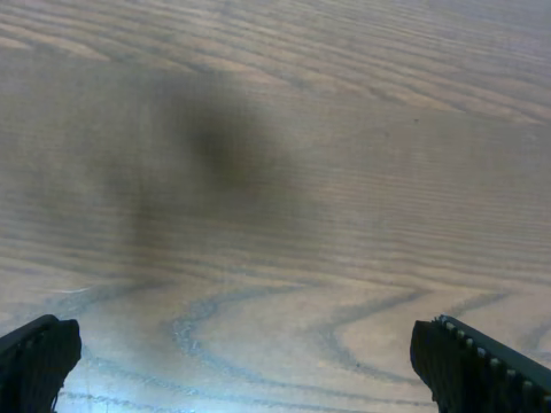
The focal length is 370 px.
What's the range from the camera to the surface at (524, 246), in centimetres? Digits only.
36.8
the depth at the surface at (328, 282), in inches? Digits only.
12.1
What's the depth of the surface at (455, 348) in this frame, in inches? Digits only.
3.2
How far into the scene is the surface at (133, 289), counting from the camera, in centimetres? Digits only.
26.5
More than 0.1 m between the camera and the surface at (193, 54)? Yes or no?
yes
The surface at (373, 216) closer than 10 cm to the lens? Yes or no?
no
